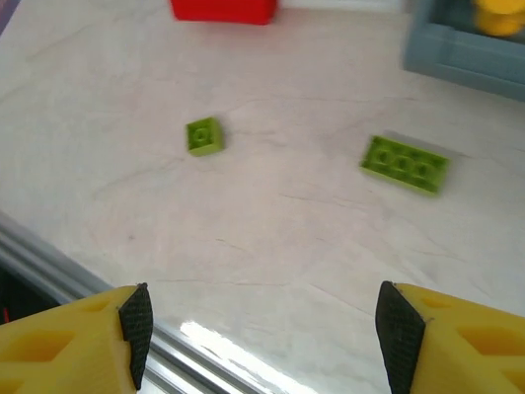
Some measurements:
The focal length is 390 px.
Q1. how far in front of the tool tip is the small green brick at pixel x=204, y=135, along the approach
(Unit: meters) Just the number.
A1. 0.300

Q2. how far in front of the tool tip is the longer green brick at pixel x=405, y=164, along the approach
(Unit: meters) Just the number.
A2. 0.213

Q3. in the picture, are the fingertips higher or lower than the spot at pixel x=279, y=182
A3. lower

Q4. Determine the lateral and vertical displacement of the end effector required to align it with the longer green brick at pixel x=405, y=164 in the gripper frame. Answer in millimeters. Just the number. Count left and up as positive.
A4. -118, -71

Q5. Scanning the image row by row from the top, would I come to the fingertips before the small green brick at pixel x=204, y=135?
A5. no

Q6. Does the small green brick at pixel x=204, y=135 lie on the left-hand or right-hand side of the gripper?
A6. left

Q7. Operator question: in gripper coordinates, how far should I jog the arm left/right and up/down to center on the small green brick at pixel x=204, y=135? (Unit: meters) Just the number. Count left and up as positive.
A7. 0.057, -0.083

